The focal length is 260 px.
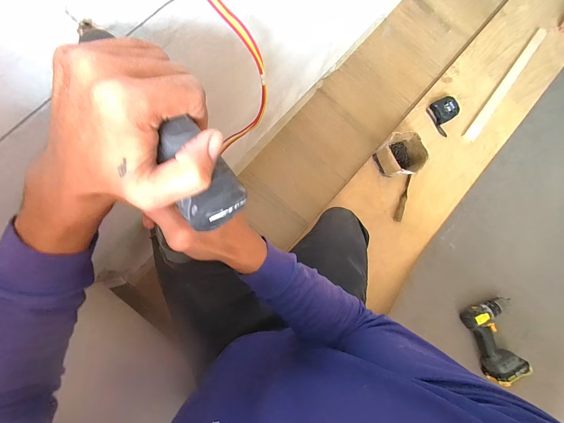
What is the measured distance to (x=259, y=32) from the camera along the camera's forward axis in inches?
16.77

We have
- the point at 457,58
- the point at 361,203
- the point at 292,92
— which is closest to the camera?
the point at 292,92

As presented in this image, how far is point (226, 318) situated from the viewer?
530mm

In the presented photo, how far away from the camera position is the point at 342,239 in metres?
0.644

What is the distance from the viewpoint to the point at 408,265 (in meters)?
0.852

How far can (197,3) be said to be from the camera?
11.70 inches

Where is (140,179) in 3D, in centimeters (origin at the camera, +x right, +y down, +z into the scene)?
(-8.4, -1.9, 15.4)

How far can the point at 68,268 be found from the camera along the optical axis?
0.216 metres

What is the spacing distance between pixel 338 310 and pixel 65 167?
0.307 m

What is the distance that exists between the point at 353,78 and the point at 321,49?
0.266 meters

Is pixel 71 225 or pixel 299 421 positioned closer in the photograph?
pixel 71 225

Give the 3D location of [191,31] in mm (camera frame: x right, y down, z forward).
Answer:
(-111, -219, 317)

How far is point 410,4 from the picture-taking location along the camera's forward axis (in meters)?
1.002

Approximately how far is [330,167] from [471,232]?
58.1cm

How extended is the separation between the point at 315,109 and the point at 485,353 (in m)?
0.960

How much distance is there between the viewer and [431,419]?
0.648ft

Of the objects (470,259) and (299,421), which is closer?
(299,421)

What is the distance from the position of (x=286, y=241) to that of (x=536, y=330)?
33.04 inches

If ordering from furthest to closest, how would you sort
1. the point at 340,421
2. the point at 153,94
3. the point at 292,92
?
the point at 292,92
the point at 340,421
the point at 153,94

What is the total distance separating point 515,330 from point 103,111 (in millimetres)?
1235

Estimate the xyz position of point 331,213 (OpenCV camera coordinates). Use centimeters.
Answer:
(13.7, 0.7, 71.8)

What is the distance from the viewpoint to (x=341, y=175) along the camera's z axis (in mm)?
883

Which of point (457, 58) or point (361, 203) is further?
point (457, 58)
